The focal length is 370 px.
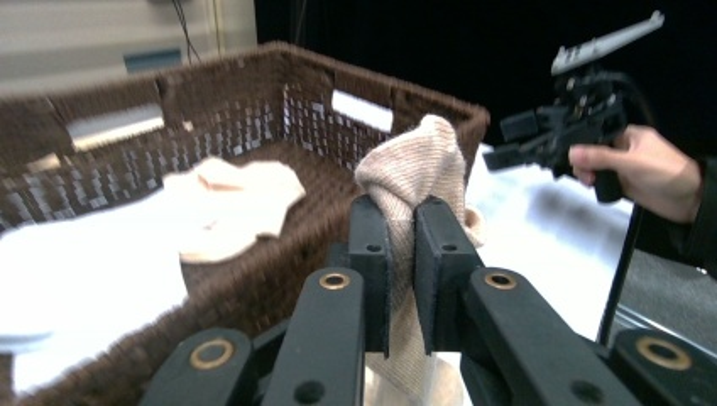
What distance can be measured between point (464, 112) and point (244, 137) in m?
0.255

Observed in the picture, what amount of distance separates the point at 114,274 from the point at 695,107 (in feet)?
3.979

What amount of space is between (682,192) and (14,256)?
53.8 cm

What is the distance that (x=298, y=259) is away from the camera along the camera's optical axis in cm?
17.2

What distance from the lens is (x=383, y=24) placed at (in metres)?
1.430

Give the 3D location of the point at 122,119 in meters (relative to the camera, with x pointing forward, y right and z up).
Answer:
(0.322, -0.209, 0.074)

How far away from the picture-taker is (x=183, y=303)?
0.434ft

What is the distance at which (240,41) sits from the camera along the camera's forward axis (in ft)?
5.454

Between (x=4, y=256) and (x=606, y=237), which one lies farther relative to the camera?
(x=606, y=237)

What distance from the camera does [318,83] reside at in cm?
40.6

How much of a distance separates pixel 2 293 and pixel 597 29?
49.99 inches

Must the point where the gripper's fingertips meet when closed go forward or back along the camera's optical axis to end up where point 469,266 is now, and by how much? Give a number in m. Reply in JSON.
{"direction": "back", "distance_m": 0.036}

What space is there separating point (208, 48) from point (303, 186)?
145.8cm

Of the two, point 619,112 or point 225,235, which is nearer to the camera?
point 225,235

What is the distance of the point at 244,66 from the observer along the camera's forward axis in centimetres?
39.7

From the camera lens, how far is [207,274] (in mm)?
278

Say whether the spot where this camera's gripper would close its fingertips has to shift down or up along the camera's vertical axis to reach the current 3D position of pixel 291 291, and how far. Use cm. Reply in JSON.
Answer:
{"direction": "down", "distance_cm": 3.6}

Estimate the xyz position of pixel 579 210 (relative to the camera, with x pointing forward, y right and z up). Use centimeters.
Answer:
(43.1, 26.0, -0.9)

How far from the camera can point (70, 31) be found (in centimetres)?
118.7

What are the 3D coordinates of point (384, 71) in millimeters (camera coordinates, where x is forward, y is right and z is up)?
(1514, 106, 542)

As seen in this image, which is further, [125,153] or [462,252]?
[125,153]

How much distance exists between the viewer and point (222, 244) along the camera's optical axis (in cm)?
29.2

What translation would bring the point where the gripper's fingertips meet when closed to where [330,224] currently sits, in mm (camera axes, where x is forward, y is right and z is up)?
(67, -24, -3)

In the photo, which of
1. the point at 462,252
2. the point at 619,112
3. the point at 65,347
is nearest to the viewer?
the point at 462,252

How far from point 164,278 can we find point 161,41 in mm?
1484

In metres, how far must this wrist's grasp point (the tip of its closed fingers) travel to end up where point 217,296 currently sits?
0.076

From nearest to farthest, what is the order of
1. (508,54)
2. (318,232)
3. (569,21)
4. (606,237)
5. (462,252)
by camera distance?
(462,252), (318,232), (606,237), (569,21), (508,54)
